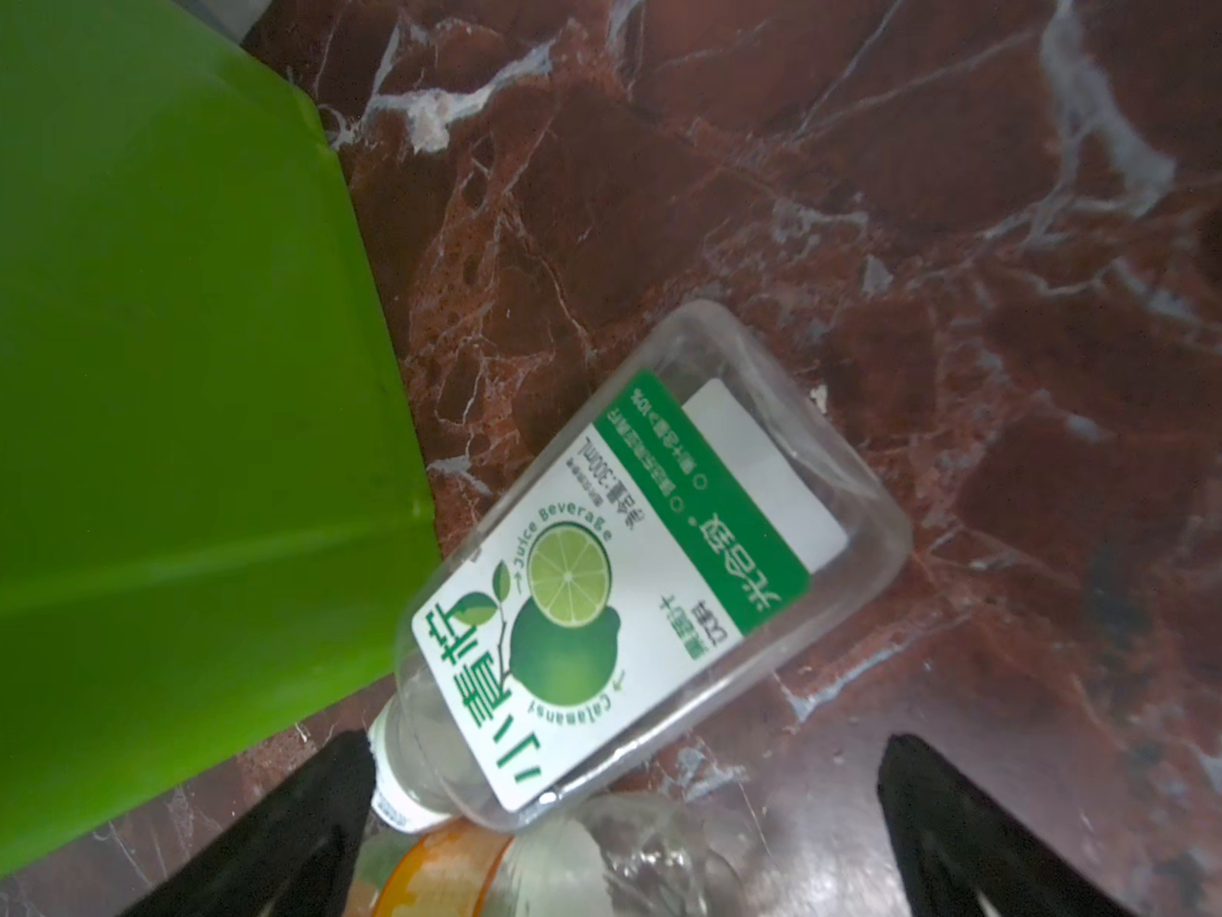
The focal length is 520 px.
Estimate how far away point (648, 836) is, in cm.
14.6
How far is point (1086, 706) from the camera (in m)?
0.108
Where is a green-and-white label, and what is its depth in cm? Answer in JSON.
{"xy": [635, 565], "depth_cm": 10.9}
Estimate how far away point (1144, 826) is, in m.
0.104
